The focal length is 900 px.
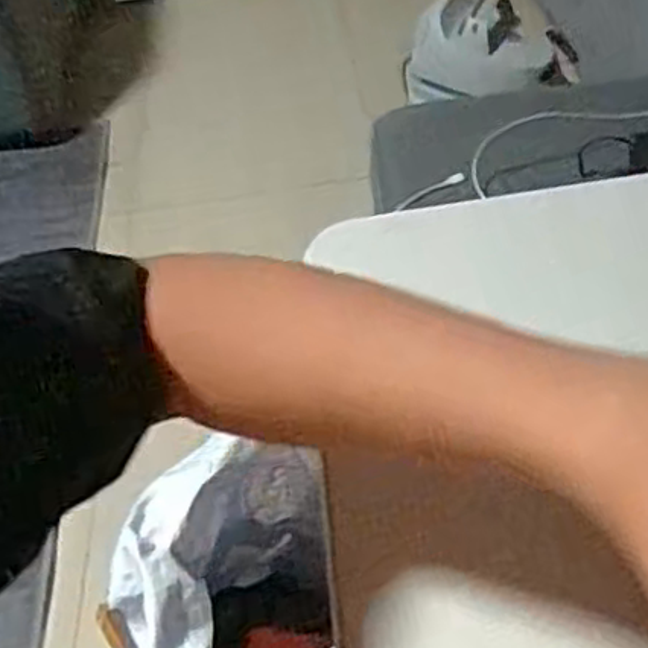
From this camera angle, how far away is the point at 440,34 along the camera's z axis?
1643mm

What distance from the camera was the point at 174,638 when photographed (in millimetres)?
703

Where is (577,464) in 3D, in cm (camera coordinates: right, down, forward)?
(7.3, 4.0, 25.2)

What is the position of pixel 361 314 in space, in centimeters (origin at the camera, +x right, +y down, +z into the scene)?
(1.5, -0.4, 33.5)

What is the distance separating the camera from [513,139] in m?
1.169

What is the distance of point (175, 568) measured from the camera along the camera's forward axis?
0.738 metres

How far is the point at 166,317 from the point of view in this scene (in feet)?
1.238

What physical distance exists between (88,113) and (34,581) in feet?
3.215

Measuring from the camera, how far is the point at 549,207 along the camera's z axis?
59.8 cm

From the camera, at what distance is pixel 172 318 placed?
377mm

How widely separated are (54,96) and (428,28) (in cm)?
70.6

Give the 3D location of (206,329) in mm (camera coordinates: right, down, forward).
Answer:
(-44, 1, 370)

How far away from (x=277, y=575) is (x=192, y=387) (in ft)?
2.707

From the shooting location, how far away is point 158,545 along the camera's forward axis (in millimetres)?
746

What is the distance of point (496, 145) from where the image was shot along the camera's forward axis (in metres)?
1.178
